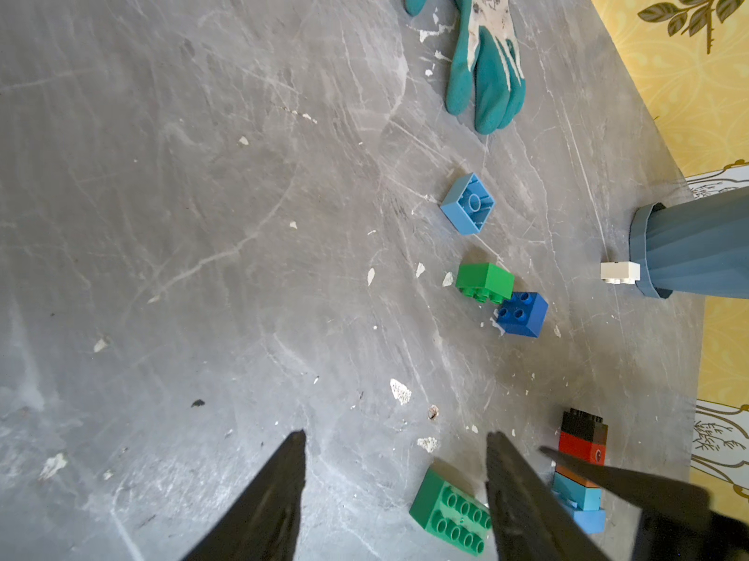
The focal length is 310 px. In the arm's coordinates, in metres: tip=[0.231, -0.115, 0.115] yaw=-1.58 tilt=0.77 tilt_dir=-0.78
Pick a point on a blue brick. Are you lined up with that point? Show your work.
Blue brick: pixel (468, 203)
Where the gripper would land if lowered vertically: (288, 373)
Error right in the picture ~ 0.129 m
Error up in the picture ~ 0.107 m
Picture right, in the arm's axes = (cos(yaw), sin(yaw)) = (cos(-1.58), sin(-1.58)) = (-0.009, -1.000)
Picture up, in the arm's axes = (-sin(yaw), cos(yaw)) = (1.000, -0.009)
Move = error right * picture right + error up * picture up = 0.129 * (-0.009, -1.000) + 0.107 * (1.000, -0.009) = (0.106, -0.130) m
Goal = tip + move = (0.231, -0.115) + (0.106, -0.130) = (0.337, -0.245) m
Distance to move = sqrt(0.106**2 + (-0.130)**2) = 0.168 m
Lined up (within 0.02 m)? 0.168 >= 0.02, so no
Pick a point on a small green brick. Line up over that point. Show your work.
Small green brick: pixel (446, 511)
Where the gripper would land if lowered vertically: (288, 373)
Error right in the picture ~ 0.106 m
Error up in the picture ~ -0.101 m
Picture right, in the arm's axes = (cos(yaw), sin(yaw)) = (cos(-1.58), sin(-1.58)) = (-0.009, -1.000)
Picture up, in the arm's axes = (-sin(yaw), cos(yaw)) = (1.000, -0.009)
Move = error right * picture right + error up * picture up = 0.106 * (-0.009, -1.000) + (-0.101) * (1.000, -0.009) = (-0.102, -0.105) m
Goal = tip + move = (0.231, -0.115) + (-0.102, -0.105) = (0.129, -0.220) m
Distance to move = sqrt((-0.102)**2 + (-0.105)**2) = 0.146 m
Already lined up (within 0.02 m)? 0.146 >= 0.02, so no
